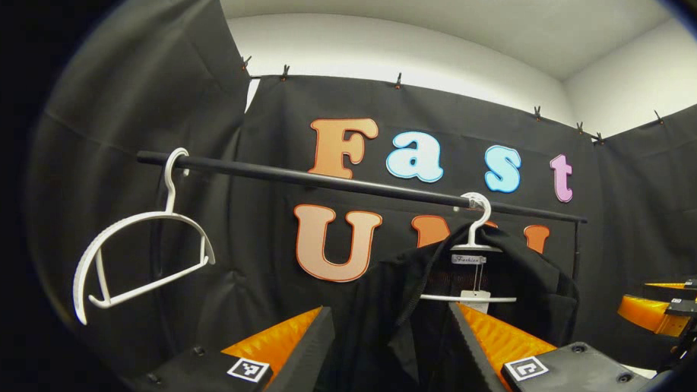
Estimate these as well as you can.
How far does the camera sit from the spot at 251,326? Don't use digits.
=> eighty-one centimetres
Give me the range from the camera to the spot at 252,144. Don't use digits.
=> one hundred one centimetres
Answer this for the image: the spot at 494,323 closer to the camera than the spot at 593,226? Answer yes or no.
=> yes
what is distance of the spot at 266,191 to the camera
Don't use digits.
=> ninety-six centimetres
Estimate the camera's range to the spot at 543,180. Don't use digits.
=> eighty-five centimetres
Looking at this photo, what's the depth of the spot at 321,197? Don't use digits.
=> ninety-one centimetres
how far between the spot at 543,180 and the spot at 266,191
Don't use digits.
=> one hundred twenty-two centimetres
